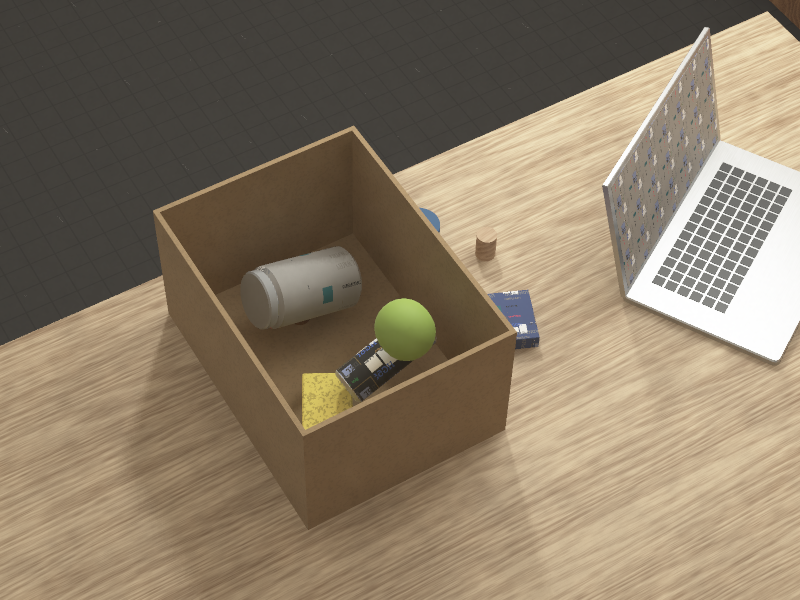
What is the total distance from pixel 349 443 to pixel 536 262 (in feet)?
1.667

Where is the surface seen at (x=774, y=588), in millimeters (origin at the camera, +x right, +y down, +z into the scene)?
(468, 361, 2104)

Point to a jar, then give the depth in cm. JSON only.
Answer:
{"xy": [301, 288], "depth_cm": 223.6}

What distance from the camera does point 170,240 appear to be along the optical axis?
215.4cm

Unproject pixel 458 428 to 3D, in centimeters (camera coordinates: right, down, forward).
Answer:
(7.5, 16.5, 216.5)

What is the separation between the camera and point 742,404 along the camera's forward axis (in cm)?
227.2

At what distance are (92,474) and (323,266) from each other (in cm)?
40.9

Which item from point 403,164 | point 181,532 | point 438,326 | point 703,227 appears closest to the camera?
point 181,532

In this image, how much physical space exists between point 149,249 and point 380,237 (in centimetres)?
131.9

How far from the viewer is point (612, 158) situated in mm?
2539

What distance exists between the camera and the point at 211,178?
3684mm

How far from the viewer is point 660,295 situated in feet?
7.765

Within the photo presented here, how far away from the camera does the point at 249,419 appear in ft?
7.144

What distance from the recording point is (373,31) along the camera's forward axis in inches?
156.37

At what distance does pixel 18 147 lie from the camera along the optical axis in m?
3.730

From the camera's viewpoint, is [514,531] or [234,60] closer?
[514,531]

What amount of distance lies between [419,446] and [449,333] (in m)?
0.186

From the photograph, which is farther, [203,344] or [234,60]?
[234,60]
